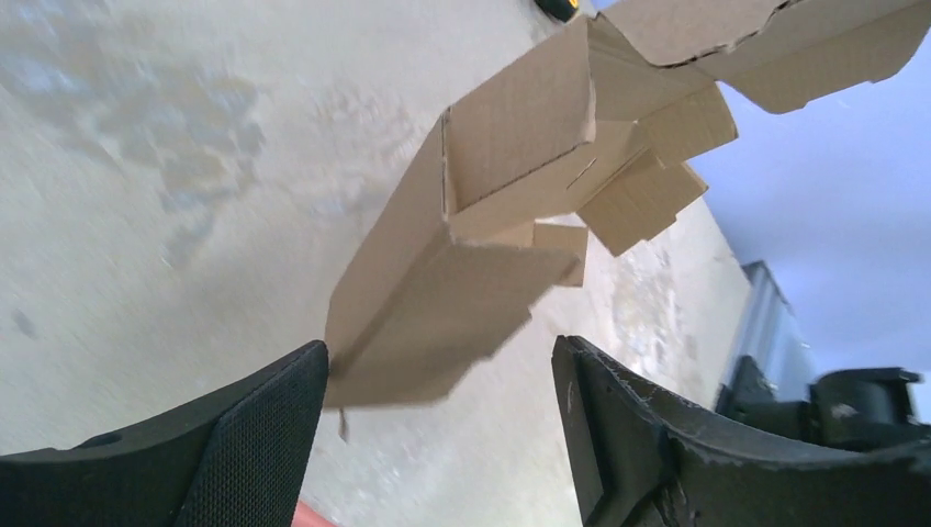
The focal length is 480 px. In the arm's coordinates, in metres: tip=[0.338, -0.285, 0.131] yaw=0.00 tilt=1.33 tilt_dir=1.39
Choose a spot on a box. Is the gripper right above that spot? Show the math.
Box: at (573, 136)
Where the gripper would land: (448, 343)
Offset right in the picture ≈ -0.015 m, ignoring height (the point only appears right of the landing spot because of the viewpoint)
Offset up in the picture ≈ 0.028 m
Picture right, in the arm's axes = (cos(yaw), sin(yaw)) = (cos(0.00), sin(0.00)) = (1.000, 0.000)
Picture up, in the arm's axes = (-sin(yaw), cos(yaw)) = (0.000, 1.000)
Move = offset right · picture right + offset up · picture up = -0.015 · (1.000, 0.000) + 0.028 · (0.000, 1.000) = (-0.015, 0.028) m
Goal = tip + move = (0.338, -0.285) + (-0.015, 0.028) = (0.323, -0.257) m
Length of the move = √((-0.015)² + 0.028²) = 0.032 m
Lined up (within 0.02 m)? 0.032 ≥ 0.02, so no
